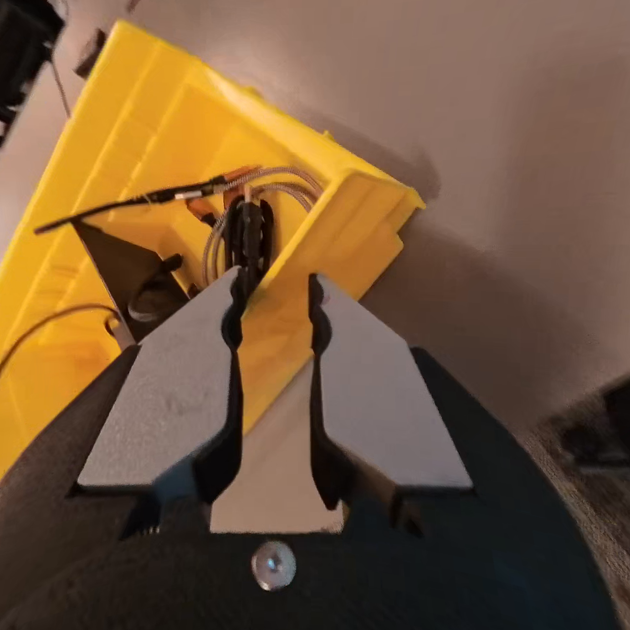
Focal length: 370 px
How far apart, point to point, are the surface at x=519, y=343 and the surface at x=82, y=453?

about 7.1 in

Of the surface at x=264, y=400 and the surface at x=561, y=476, which is a longer way from the camera?

the surface at x=561, y=476

What's the distance to the surface at x=21, y=64 from the camera position?

about 61.8 in

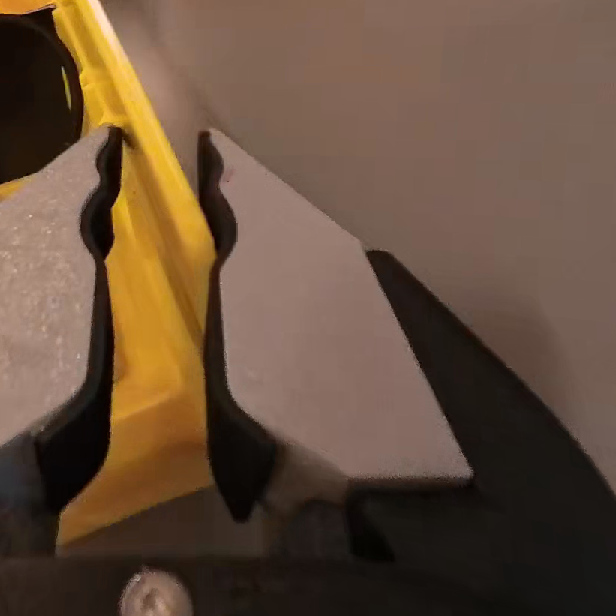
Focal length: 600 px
How far apart, point to point, are the surface at x=388, y=351 and the surface at x=505, y=112?

about 8.6 in

Of the surface at x=367, y=513 and the surface at x=400, y=186, which is a longer way from the camera?

the surface at x=400, y=186

What's the distance to the surface at x=144, y=479 from the camera position?

about 5.6 in

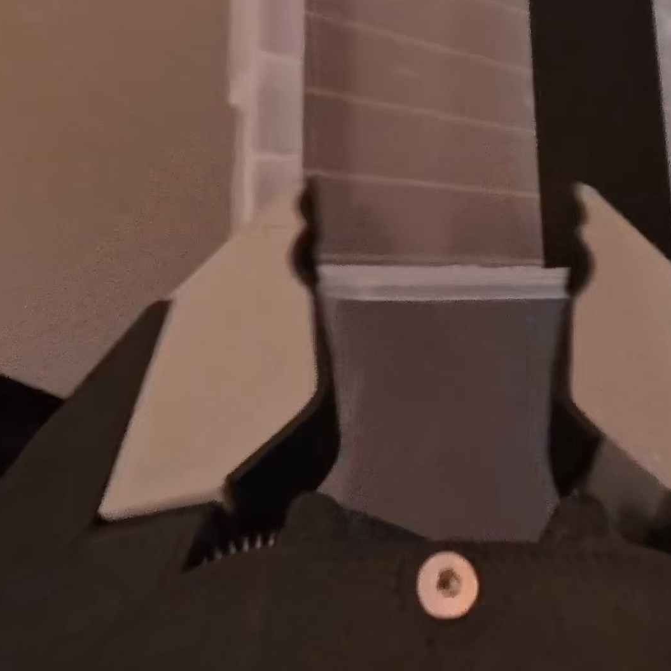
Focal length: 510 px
How far apart, point to point, are the surface at x=289, y=482 and the surface at x=582, y=239?

about 2.8 in

Of the surface at x=628, y=513 and the surface at x=582, y=239, which is a longer way from the camera?

the surface at x=582, y=239

What's the distance to the surface at x=257, y=64 from the camera position?

about 5.5 in

